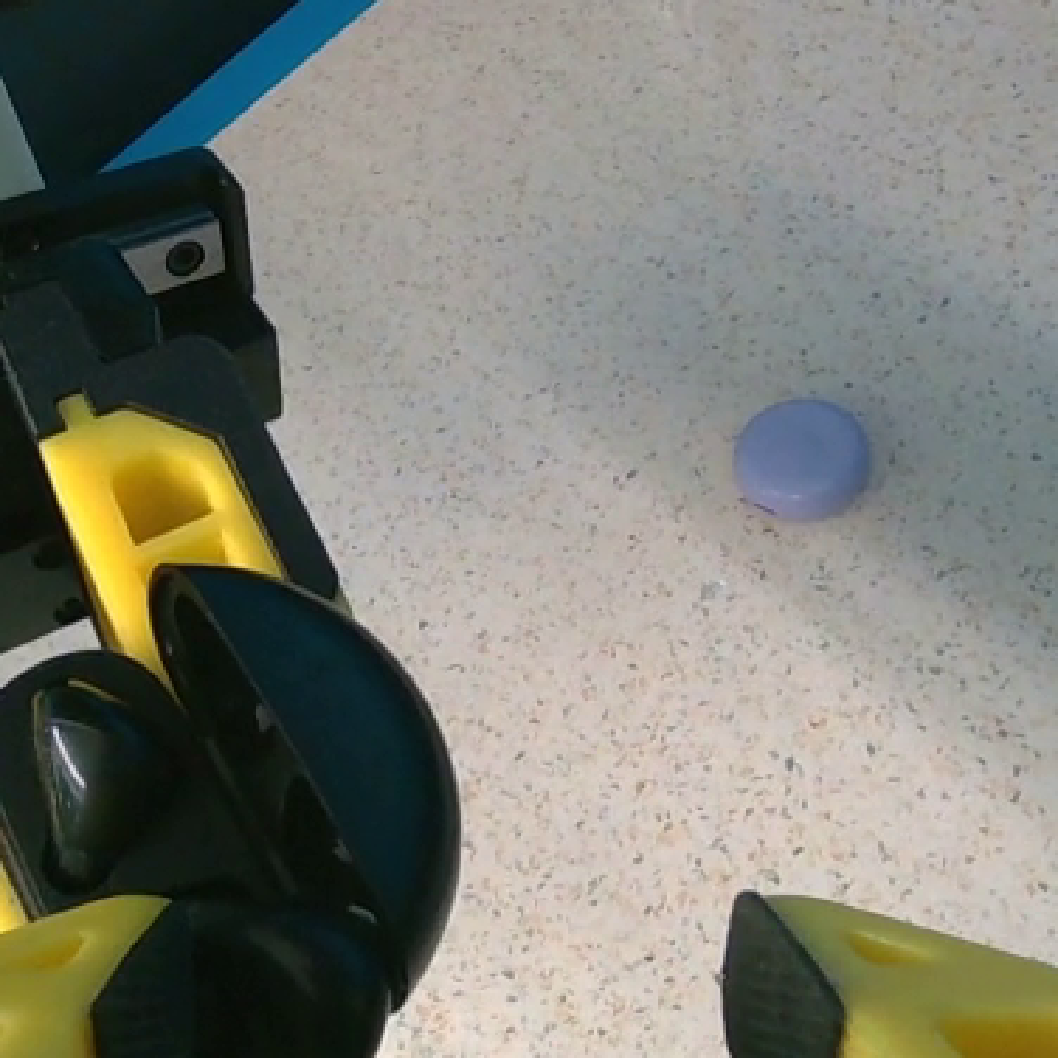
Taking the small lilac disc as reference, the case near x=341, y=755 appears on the left side in the photo.
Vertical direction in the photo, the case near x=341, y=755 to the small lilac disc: up.
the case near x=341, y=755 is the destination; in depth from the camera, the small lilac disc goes closer
